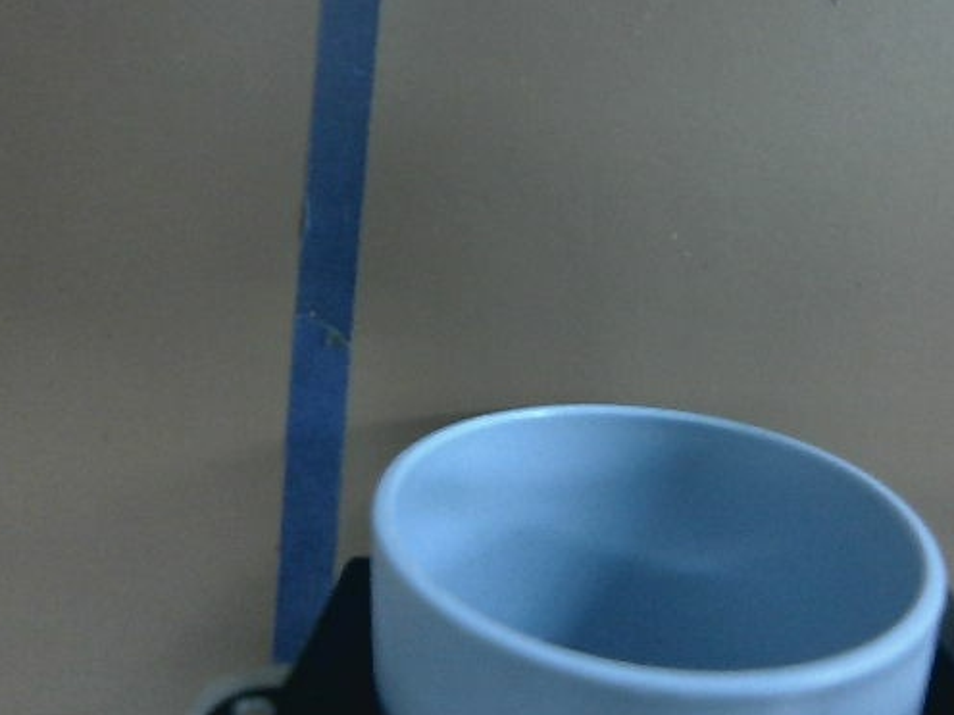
**Question:** Quick one: lateral offset from the jaws to the cup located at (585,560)?
**Answer:** left 0.7cm

